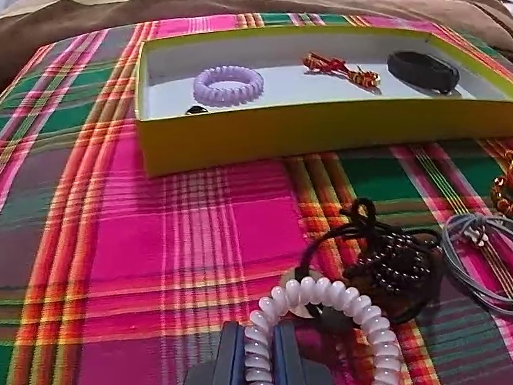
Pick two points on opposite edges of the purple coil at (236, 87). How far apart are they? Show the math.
Actual span: about 5.1 cm
Edge pixels: (192, 87), (264, 87)
Apparent span = 264 - 192 = 72 px
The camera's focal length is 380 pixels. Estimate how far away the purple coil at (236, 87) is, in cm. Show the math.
Depth = focal length * actual span / apparent span = 380 * 5.1 / 72 = 26.9 cm
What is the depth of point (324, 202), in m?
0.182
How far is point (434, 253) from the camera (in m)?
0.140
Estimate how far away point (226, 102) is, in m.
0.243
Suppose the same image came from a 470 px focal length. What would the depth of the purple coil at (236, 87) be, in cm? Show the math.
Depth = focal length * actual span / apparent span = 470 * 5.1 / 72 = 33.3 cm
